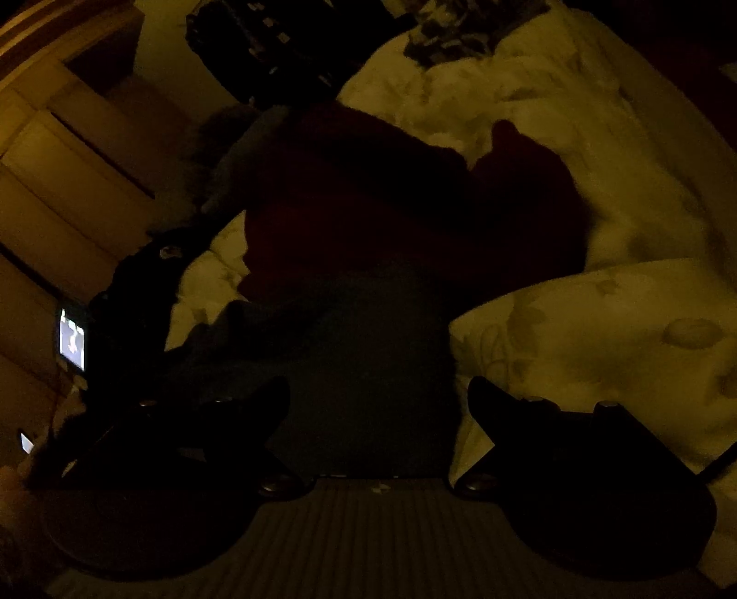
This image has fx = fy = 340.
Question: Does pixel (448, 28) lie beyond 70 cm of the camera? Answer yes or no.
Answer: no

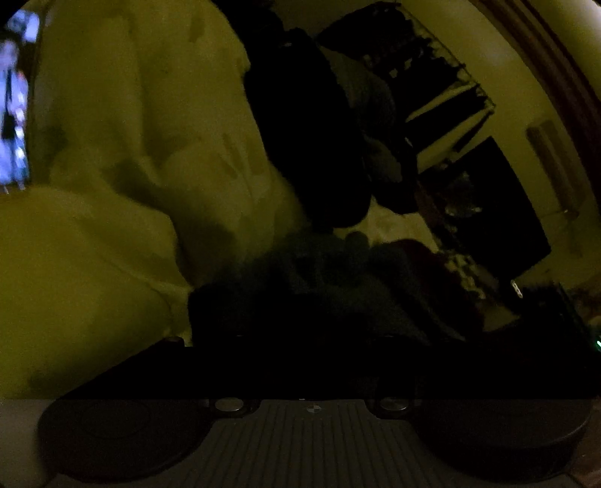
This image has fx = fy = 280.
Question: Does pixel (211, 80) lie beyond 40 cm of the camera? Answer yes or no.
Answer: no

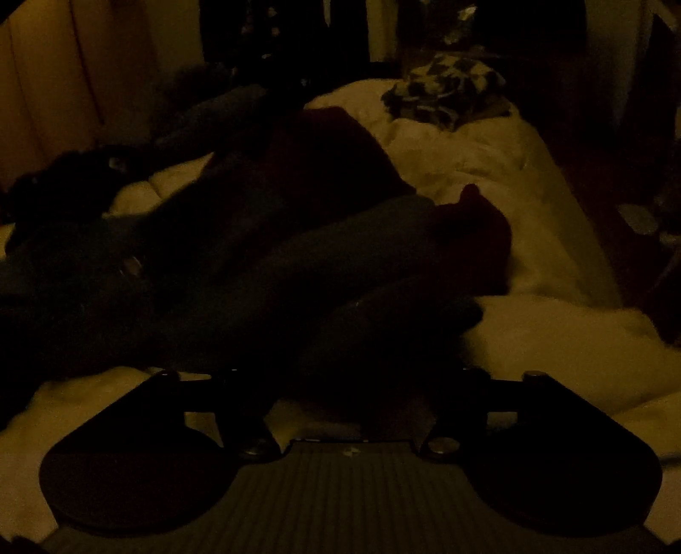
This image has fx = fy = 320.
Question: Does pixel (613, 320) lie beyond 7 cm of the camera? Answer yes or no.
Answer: yes

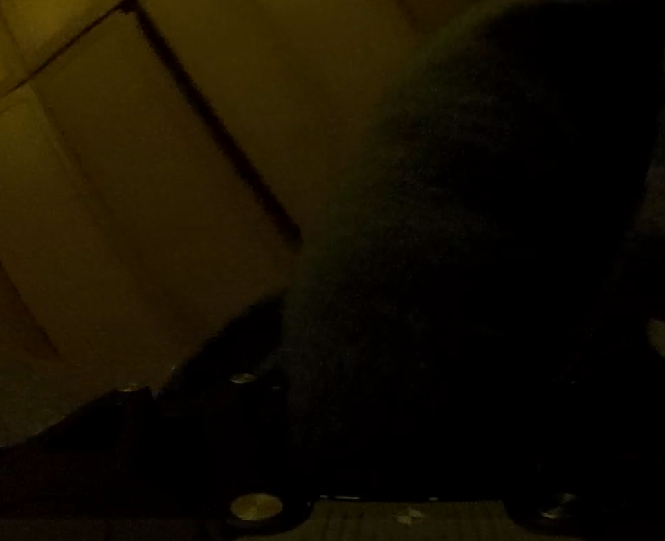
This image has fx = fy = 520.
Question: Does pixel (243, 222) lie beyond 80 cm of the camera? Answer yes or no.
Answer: yes

